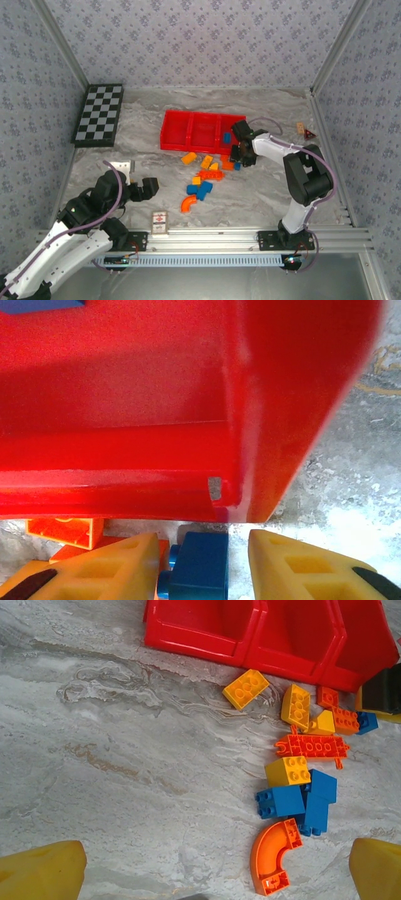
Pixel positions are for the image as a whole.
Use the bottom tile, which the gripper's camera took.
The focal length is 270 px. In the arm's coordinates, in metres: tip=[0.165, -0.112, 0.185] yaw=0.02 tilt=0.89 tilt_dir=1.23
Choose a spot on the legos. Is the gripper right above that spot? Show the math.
Legos: pixel (312, 747)
Going straight down, the gripper lands at: (141, 855)
Error right in the image ≈ 0.203 m
Error up in the image ≈ 0.133 m
Image right, in the arm's axes = (cos(yaw), sin(yaw)) = (cos(0.02), sin(0.02)) = (1.000, 0.020)
Image up, in the arm's axes = (-sin(yaw), cos(yaw)) = (-0.020, 1.000)
Move = error right * image right + error up * image up = 0.203 * (1.000, 0.020) + 0.133 * (-0.020, 1.000) = (0.200, 0.137) m
Target = tip + move = (0.165, -0.112) + (0.200, 0.137) = (0.365, 0.025) m
Length of the move = sqrt(0.200^2 + 0.137^2) = 0.242 m
Lined up (within 0.02 m)? 0.242 >= 0.02, so no
